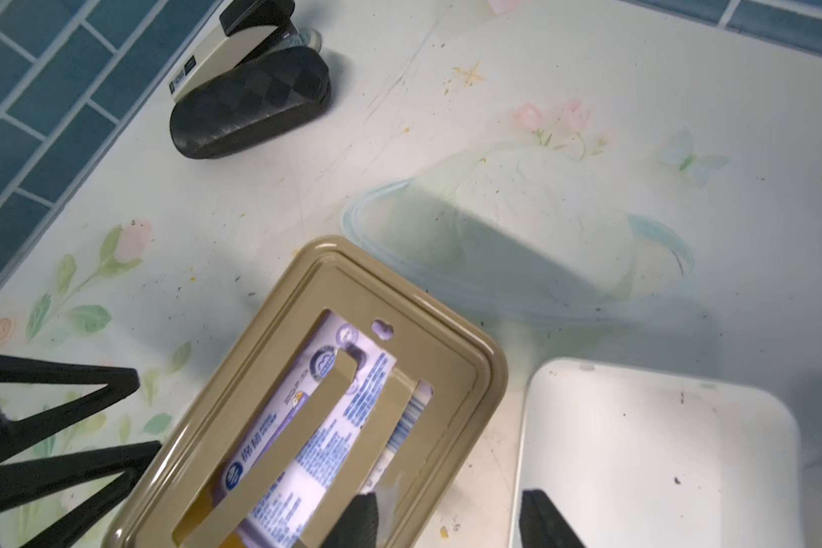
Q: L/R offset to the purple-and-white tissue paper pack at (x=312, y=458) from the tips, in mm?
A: Left 66mm
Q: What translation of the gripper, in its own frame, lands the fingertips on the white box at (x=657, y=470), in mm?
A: Right 137mm, down 92mm and forward 89mm
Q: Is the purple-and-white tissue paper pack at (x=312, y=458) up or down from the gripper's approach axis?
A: Down
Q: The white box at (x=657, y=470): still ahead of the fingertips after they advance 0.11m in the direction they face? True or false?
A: False
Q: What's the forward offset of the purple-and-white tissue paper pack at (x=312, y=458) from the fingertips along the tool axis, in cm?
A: 6.1cm
